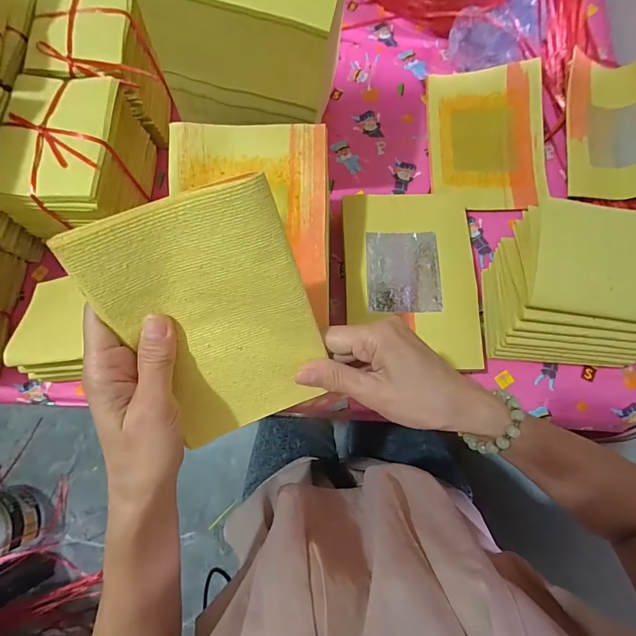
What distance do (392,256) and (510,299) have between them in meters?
0.145

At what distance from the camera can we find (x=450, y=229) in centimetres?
48.2

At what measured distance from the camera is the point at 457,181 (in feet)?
1.784

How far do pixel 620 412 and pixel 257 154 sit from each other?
524mm

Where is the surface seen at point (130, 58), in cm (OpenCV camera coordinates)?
(-22.9, -31.7, 45.9)

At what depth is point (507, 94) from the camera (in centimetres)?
56.5

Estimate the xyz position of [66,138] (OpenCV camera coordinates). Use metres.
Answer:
(-0.273, -0.195, 0.408)

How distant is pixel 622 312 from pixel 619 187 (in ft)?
0.733

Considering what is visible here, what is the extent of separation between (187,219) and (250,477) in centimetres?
50.9

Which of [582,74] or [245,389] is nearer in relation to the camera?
[245,389]

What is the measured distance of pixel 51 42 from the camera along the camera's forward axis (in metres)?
0.446

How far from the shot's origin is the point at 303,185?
1.242ft

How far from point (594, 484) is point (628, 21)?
2.383ft

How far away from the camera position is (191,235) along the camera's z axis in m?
0.206

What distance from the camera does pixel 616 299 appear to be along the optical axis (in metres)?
0.387

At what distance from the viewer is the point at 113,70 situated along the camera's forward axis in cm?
44.5

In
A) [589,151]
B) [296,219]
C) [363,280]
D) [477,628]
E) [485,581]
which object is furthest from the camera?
[589,151]

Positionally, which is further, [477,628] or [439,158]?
[439,158]

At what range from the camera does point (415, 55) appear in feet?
1.978

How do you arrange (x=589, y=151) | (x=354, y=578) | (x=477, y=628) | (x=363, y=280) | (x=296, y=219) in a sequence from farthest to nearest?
(x=589, y=151) → (x=363, y=280) → (x=296, y=219) → (x=354, y=578) → (x=477, y=628)

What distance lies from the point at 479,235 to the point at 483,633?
0.457 meters

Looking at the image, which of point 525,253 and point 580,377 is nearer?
point 525,253

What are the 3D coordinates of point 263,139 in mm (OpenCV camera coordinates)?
(-57, -185, 389)
